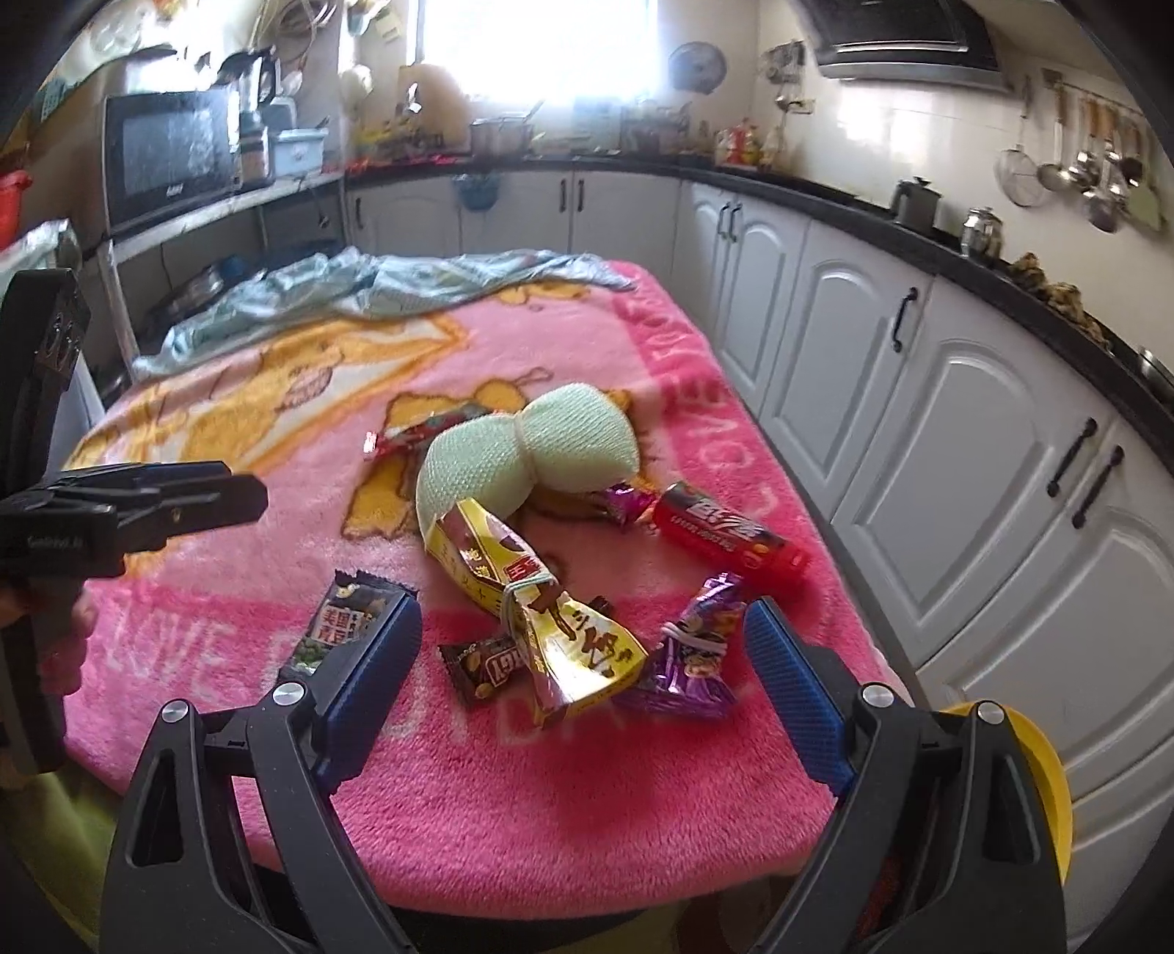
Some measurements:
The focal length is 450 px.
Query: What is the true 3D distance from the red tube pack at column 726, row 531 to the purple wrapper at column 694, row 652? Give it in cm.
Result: 7.0 centimeters.
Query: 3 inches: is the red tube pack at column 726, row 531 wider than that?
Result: Nope.
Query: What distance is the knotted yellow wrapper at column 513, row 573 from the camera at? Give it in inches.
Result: 7.6 inches.
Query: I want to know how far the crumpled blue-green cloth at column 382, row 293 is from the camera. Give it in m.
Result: 0.497 meters.
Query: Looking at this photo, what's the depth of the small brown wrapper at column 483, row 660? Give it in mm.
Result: 186 millimeters.
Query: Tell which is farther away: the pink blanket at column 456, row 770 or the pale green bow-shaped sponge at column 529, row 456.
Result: The pale green bow-shaped sponge.
